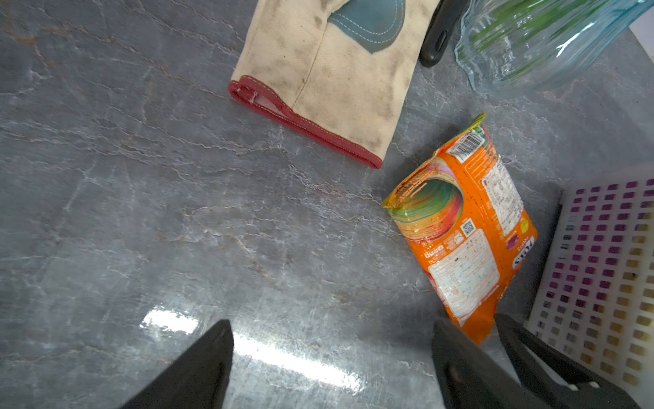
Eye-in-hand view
What's the distance from my viewpoint to the point at (72, 349)? Give it in cm. 14.2 cm
Is it the case that the point at (463, 392) is closer to the camera than the point at (245, 41)? (yes/no) yes
Determine the distance from the point at (129, 301) to the point at (72, 349). Give it in cm. 3.8 cm
I want to know how far the point at (203, 364) is from the camera. Give it in cm. 7.7 cm
I'd like the distance from the camera to the point at (138, 162). Give it in cm. 15.2 cm
